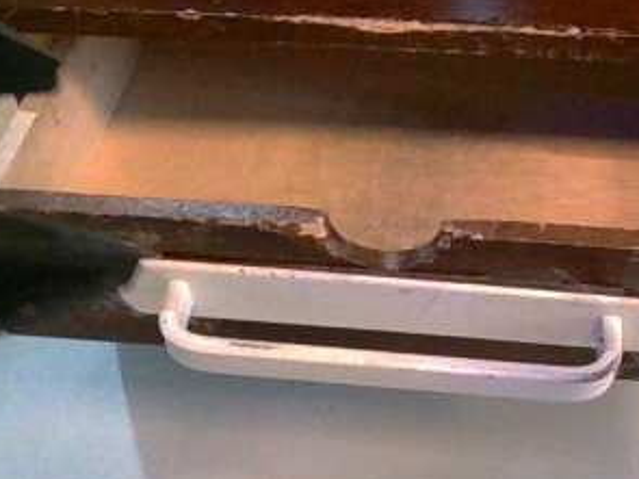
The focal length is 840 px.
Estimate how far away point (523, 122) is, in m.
0.430
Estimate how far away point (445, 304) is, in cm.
31.4
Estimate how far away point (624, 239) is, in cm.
29.4
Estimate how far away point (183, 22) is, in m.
0.358
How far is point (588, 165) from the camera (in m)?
0.426
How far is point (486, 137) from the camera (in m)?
0.425
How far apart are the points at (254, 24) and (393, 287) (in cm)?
12.8
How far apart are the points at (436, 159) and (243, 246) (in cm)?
14.3
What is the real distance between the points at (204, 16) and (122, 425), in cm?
24.7
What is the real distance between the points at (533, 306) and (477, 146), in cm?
13.5
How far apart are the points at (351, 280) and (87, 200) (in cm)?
9.8
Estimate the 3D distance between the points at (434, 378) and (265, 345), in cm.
6.3
